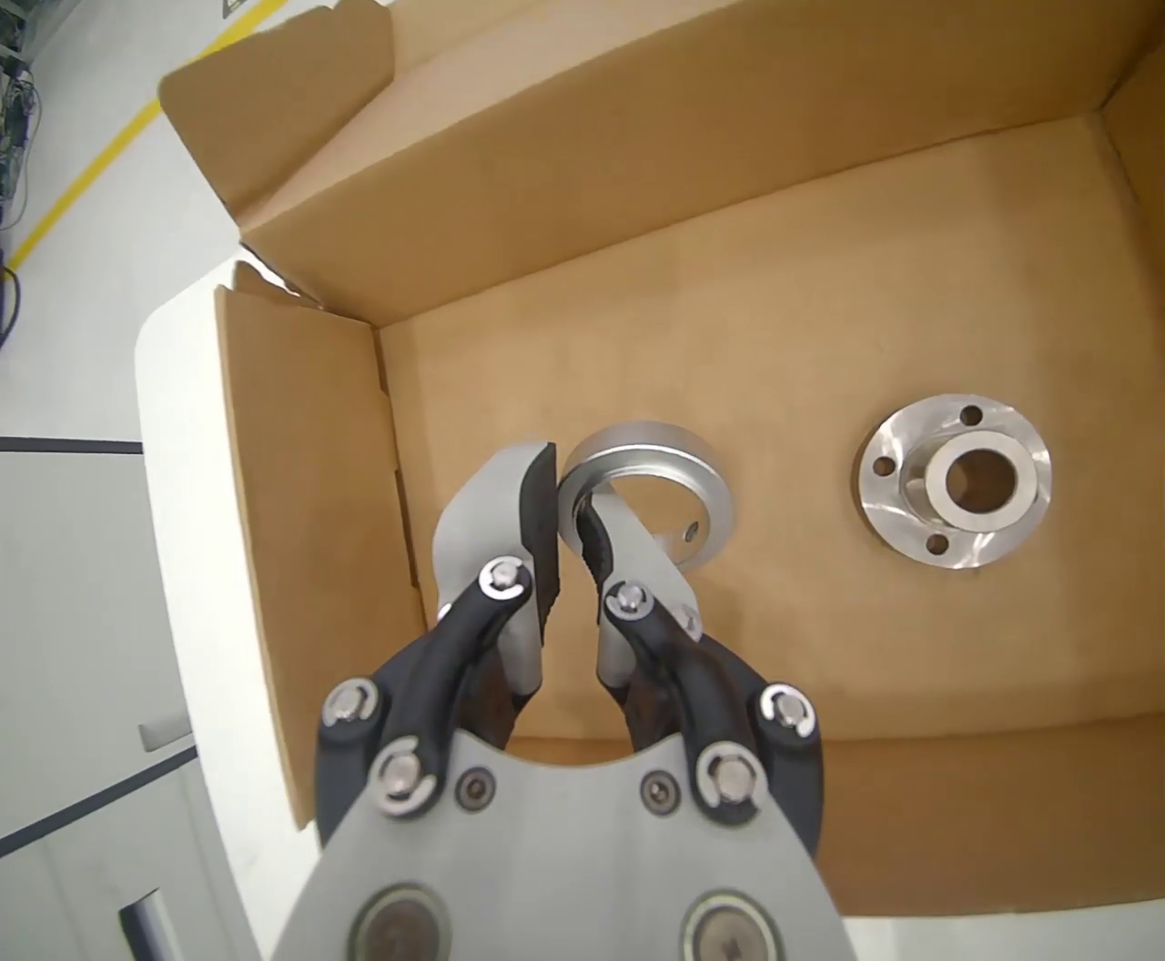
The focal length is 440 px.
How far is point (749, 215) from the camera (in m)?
0.159
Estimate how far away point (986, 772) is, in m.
0.123
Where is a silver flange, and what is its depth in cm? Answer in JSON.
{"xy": [940, 505], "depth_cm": 12.3}
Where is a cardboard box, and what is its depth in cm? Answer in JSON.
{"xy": [758, 225], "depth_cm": 15.8}
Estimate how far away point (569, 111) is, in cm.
12.6
